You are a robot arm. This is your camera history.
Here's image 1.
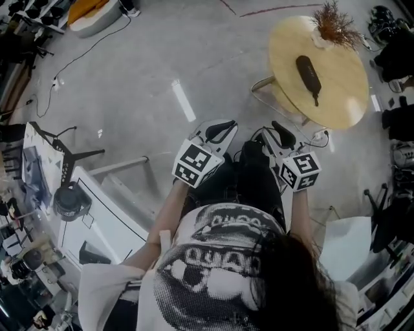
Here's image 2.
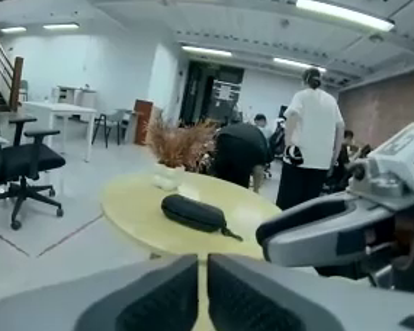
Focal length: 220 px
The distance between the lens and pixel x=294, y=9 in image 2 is two hundred sixty-two centimetres.
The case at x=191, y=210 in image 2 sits fifty-one centimetres from the camera.
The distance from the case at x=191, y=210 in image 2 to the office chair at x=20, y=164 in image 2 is one hundred thirty-nine centimetres.
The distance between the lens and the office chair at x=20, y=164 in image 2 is one hundred twenty centimetres.
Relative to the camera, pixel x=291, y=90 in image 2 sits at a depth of four hundred sixty-six centimetres.
